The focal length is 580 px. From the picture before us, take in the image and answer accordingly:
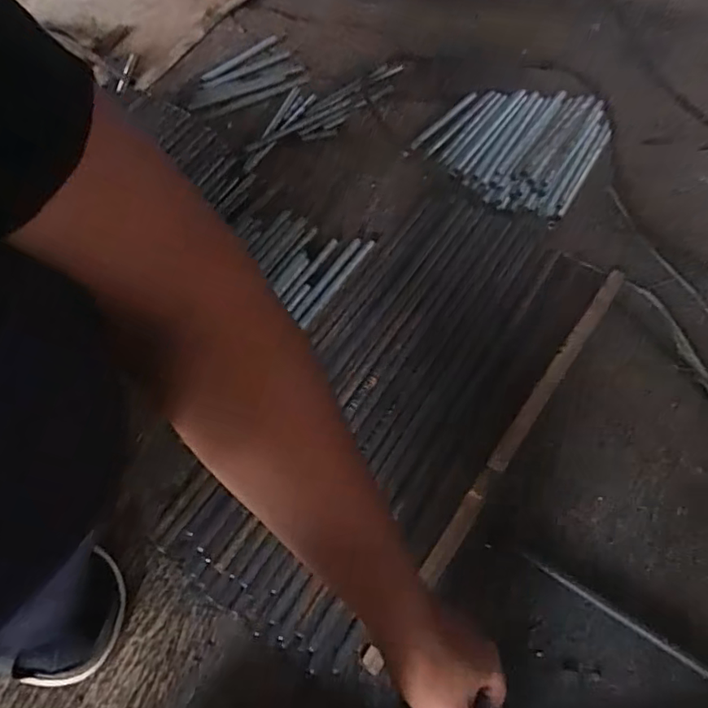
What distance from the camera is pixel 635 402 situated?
23.77 inches

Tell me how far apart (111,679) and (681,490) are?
1.768 ft

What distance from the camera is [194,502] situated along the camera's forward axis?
521mm

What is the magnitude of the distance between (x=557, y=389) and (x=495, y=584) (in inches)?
8.34

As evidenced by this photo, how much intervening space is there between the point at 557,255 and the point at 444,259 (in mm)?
143

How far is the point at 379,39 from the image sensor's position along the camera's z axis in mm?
966

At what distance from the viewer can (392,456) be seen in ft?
1.819

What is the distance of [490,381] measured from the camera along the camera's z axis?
59.6 centimetres

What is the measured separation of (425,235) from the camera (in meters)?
0.695

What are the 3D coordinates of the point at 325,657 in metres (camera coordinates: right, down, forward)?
(-0.023, 0.245, 0.464)

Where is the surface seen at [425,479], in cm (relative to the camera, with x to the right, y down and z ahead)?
(6.7, 11.9, 54.5)

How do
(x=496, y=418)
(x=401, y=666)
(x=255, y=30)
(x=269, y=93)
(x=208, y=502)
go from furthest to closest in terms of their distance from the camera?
(x=255, y=30) > (x=269, y=93) > (x=496, y=418) > (x=208, y=502) > (x=401, y=666)

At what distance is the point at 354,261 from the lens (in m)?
0.676

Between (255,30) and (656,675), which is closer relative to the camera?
(656,675)

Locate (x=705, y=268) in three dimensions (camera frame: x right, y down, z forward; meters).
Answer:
(0.426, -0.103, 0.697)

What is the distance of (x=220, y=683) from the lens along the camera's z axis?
46.3cm

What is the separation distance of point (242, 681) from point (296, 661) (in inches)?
1.83

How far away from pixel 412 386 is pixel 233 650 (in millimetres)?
289

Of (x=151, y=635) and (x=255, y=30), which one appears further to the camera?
(x=255, y=30)

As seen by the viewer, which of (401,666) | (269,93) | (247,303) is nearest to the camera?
(247,303)

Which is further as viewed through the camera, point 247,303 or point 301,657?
point 301,657

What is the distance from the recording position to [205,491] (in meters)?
0.524
